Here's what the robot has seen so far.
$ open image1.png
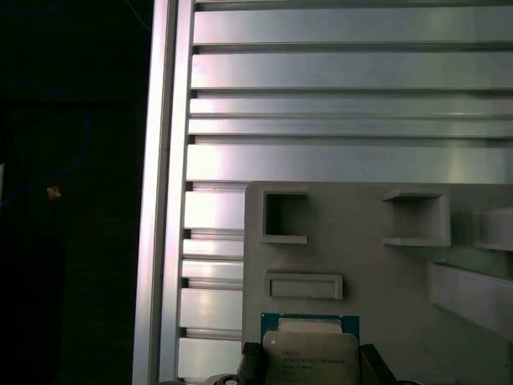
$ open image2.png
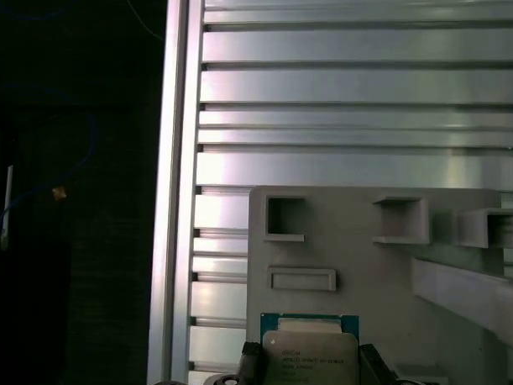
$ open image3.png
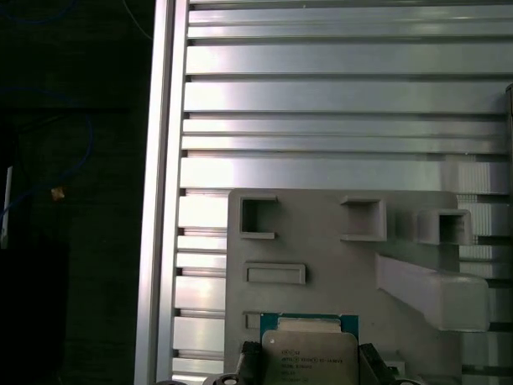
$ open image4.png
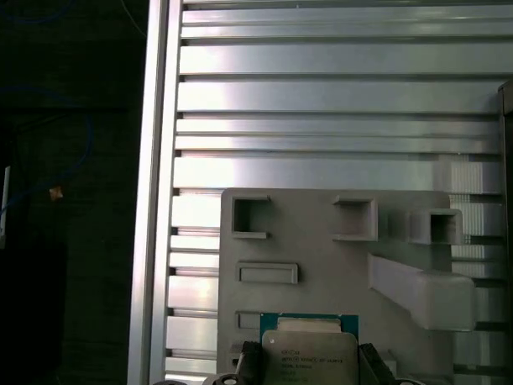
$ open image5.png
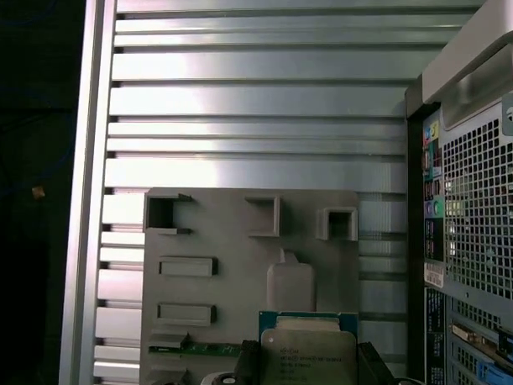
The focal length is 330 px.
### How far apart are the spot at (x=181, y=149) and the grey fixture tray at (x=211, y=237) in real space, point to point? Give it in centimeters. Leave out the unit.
9.9

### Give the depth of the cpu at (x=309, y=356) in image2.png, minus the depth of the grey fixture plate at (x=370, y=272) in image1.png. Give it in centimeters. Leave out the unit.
-12.3

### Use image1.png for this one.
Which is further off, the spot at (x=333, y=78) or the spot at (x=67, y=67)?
spot at (x=67, y=67)

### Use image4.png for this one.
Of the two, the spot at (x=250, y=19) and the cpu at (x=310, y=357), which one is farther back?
spot at (x=250, y=19)

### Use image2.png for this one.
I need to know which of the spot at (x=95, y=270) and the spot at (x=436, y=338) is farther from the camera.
spot at (x=95, y=270)

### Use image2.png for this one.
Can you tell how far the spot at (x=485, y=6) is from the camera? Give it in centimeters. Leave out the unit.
29.8

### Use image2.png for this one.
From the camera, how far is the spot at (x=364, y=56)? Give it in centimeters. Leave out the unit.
30.4

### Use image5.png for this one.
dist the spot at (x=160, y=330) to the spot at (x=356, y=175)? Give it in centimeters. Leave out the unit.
25.2

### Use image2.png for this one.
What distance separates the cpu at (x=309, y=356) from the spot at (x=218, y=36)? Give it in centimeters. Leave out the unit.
29.3

